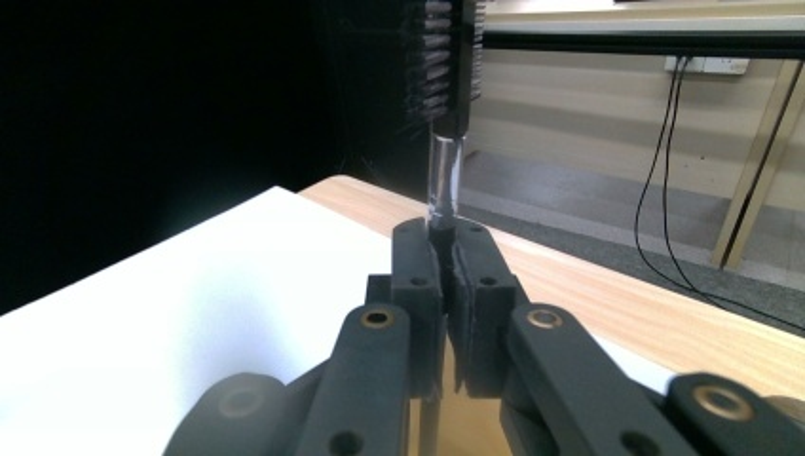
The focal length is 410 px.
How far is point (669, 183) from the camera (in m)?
1.233
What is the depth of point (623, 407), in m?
0.051
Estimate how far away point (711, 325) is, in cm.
30.9
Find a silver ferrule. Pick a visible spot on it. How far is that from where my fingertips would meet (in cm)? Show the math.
Where the fingertips would meet: pixel (434, 251), depth ≈ 11.2 cm
Silver ferrule: pixel (445, 147), depth ≈ 8.9 cm
Ahead = object depth - fingertip depth = 8.9 - 11.2 = -2.3 cm
Right of the fingertips ≈ 0.1 cm
Down from the fingertips ≈ -2.4 cm
Total distance = √(ahead² + right² + down²) = √((-2.3)² + 0.1² + (-2.4)²) = 3.3 cm
